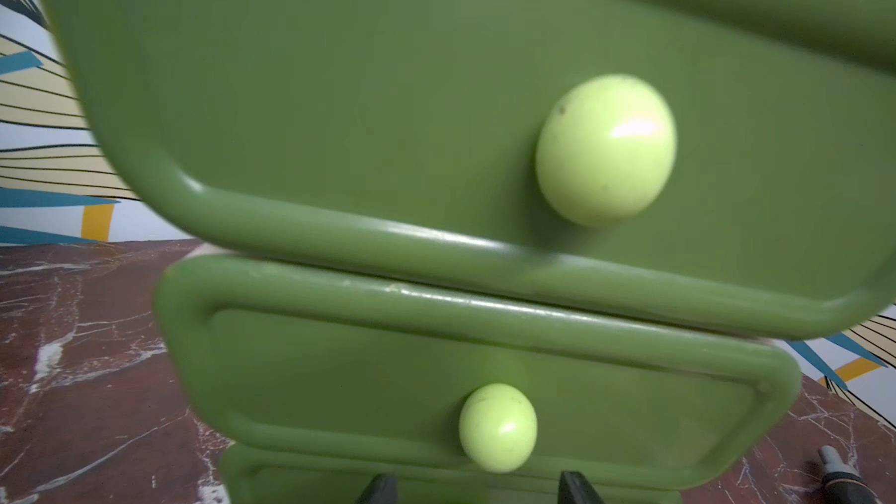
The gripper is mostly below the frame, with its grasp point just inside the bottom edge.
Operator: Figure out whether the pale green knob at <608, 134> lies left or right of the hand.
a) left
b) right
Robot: b) right
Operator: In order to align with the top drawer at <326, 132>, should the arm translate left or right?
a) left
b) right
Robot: a) left
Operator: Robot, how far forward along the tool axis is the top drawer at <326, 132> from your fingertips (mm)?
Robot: 8 millimeters.
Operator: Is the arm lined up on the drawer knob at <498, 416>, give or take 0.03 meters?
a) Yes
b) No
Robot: a) Yes
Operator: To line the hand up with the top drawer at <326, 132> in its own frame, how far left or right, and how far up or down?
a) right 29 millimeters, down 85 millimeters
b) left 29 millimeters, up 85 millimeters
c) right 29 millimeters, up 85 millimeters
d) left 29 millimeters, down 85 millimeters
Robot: b) left 29 millimeters, up 85 millimeters
